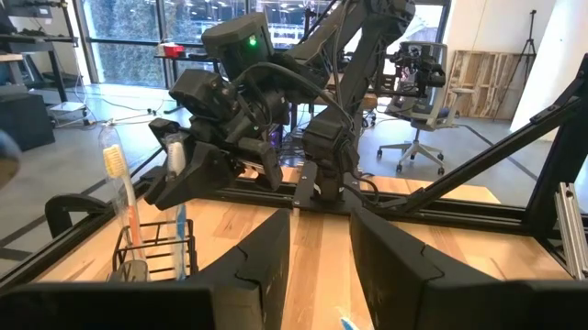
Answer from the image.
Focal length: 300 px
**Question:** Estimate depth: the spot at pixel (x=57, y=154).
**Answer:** From the viewpoint of this photo, the spot at pixel (x=57, y=154) is 273.9 cm away.

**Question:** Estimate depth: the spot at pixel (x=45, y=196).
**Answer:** From the viewpoint of this photo, the spot at pixel (x=45, y=196) is 207.7 cm away.

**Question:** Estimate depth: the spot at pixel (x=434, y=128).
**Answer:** From the viewpoint of this photo, the spot at pixel (x=434, y=128) is 257.7 cm away.

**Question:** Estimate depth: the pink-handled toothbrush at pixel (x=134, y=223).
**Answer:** From the viewpoint of this photo, the pink-handled toothbrush at pixel (x=134, y=223) is 31.2 cm away.

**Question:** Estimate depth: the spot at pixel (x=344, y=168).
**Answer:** From the viewpoint of this photo, the spot at pixel (x=344, y=168) is 52.1 cm away.

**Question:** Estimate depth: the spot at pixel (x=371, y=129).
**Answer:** From the viewpoint of this photo, the spot at pixel (x=371, y=129) is 380.7 cm away.

